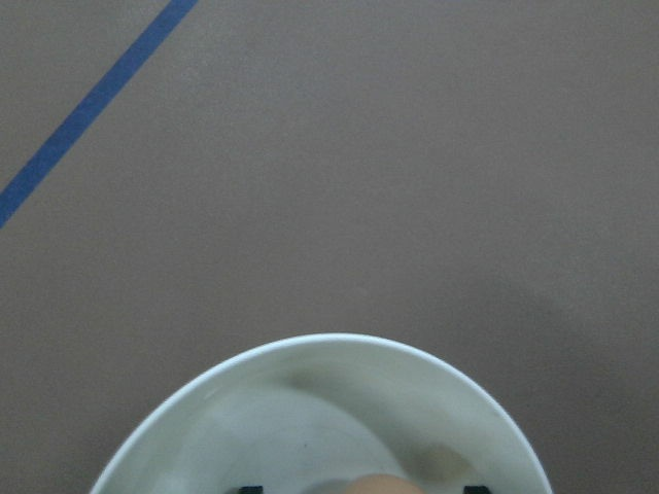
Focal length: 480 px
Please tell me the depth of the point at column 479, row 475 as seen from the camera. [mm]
162 millimeters

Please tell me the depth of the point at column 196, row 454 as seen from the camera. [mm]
163 millimeters

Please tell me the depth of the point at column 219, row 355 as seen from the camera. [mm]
175 millimeters

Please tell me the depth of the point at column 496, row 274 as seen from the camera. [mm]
186 millimeters

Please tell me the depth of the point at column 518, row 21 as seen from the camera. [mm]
218 millimeters

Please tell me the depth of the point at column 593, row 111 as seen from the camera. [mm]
207 millimeters

